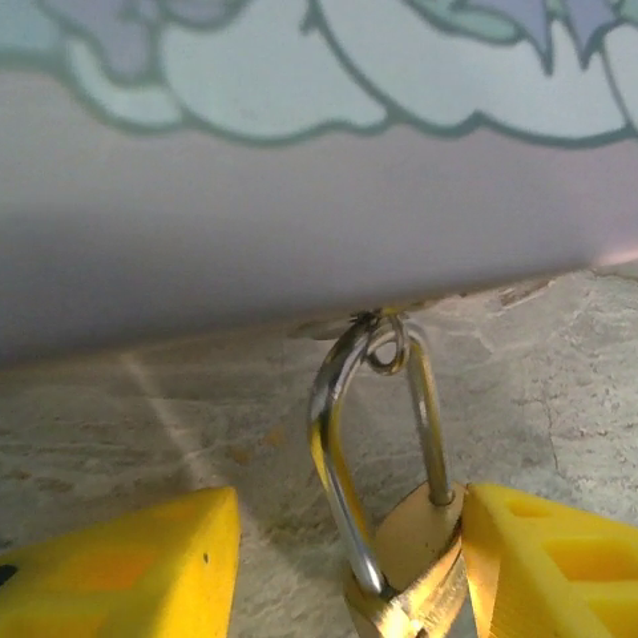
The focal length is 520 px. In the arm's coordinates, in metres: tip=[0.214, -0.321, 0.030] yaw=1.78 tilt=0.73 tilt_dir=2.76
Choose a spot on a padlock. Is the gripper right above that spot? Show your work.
Padlock: pixel (403, 550)
Spot straight below the gripper: (347, 515)
Error right in the image: about 0.010 m
Error up in the image: about -0.006 m
Image right, in the arm's axes = (cos(yaw), sin(yaw)) = (cos(1.78), sin(1.78)) = (-0.208, 0.978)
Image up, in the arm's axes = (-sin(yaw), cos(yaw)) = (-0.978, -0.208)
Move = error right * image right + error up * image up = 0.010 * (-0.208, 0.978) + (-0.006) * (-0.978, -0.208) = (0.004, 0.011) m
Target = tip + move = (0.214, -0.321) + (0.004, 0.011) = (0.218, -0.310) m
Distance to move = sqrt(0.004^2 + 0.011^2) = 0.012 m
Lined up (within 0.02 m)? 0.012 < 0.02, so yes
